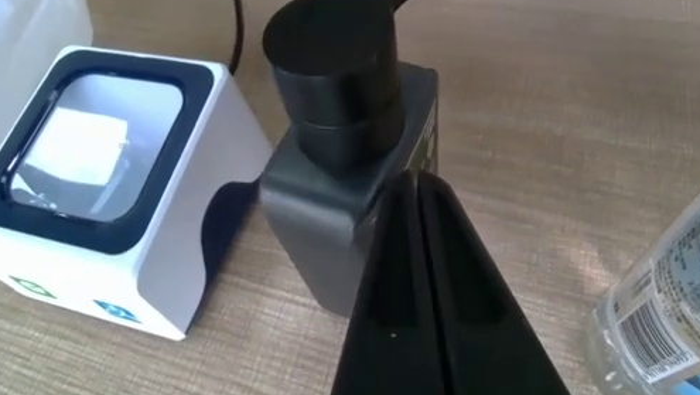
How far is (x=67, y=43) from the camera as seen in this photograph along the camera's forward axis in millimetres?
289

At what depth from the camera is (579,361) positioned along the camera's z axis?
183 mm

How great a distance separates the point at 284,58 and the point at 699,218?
10.5 centimetres

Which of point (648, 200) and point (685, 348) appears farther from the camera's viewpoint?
point (648, 200)

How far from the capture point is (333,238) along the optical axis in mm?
128

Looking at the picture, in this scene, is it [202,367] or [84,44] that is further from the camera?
[84,44]

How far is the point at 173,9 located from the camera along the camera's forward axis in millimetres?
337

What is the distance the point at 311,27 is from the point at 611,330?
140 millimetres

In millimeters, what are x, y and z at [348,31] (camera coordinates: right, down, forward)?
(0, -38, 106)

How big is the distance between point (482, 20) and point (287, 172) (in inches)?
9.08

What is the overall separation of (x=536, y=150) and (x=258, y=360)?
0.17m

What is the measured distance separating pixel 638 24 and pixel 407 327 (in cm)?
29.4

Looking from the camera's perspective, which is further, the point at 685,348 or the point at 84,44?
the point at 84,44

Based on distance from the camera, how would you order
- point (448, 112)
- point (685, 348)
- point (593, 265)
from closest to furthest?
point (685, 348) → point (593, 265) → point (448, 112)

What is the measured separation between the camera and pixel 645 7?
0.28 m

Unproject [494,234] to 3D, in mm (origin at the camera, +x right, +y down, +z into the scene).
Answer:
(70, 18, 218)

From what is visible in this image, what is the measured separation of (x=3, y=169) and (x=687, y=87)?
0.34m

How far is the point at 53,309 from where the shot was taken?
230 millimetres

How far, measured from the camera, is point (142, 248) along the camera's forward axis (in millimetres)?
172

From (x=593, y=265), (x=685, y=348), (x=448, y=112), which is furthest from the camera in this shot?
(x=448, y=112)

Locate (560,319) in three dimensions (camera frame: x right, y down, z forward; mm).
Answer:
(91, 52, 192)

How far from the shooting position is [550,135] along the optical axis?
0.24 metres

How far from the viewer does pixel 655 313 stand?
124mm
